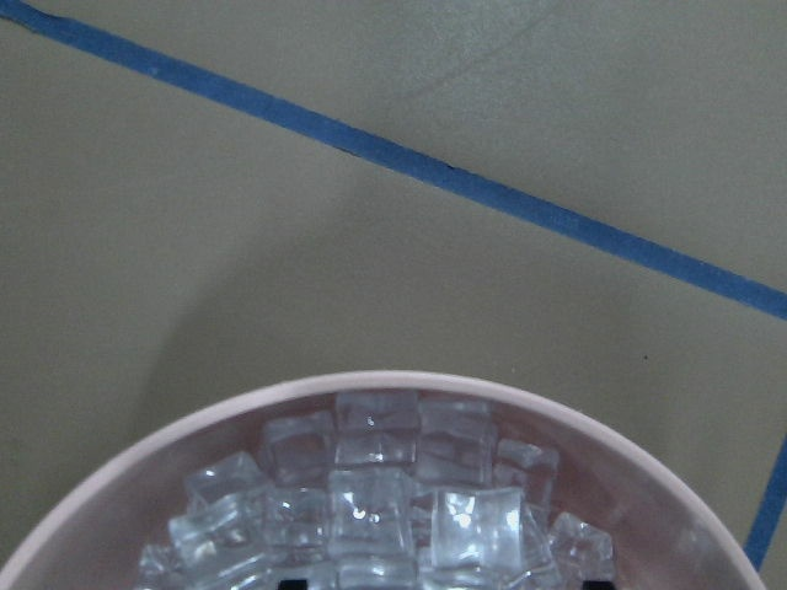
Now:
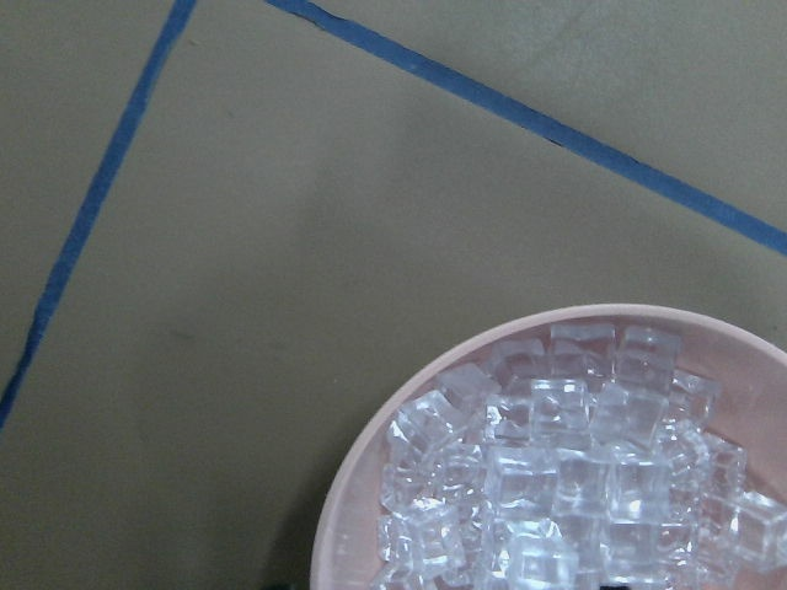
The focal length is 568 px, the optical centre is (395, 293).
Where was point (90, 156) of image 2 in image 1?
out of view
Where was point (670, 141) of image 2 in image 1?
[492, 138]
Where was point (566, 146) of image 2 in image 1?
[363, 155]
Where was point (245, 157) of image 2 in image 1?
out of view
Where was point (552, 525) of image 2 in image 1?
out of view
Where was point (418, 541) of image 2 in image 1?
out of view
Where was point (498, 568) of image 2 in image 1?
out of view
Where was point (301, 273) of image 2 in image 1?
[36, 348]
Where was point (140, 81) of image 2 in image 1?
out of view
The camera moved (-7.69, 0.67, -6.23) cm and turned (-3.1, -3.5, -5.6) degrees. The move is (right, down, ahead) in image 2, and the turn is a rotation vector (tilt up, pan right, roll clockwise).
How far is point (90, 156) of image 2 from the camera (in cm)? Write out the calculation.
In image 1: out of view, so can't triangulate
Depth: about 28.4 cm
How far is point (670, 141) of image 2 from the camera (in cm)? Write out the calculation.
In image 1: (492, 138)
Lens distortion: small
With the camera's turn undone = (492, 138) rotated by (3.1, 3.5, 5.6) degrees = (547, 114)
Parallax in x = 547 - 670 = -123 px
Pixels from centre = 547 - 395 = 152 px
Depth = (focal length * move right - pixels from centre * move ahead) / parallax = (568 * (-7.69) - 152 * (-6.23)) / (-123) = (-4367.92 - (-946.96)) / (-123) = -3420.96 / (-123) = 27.8 cm
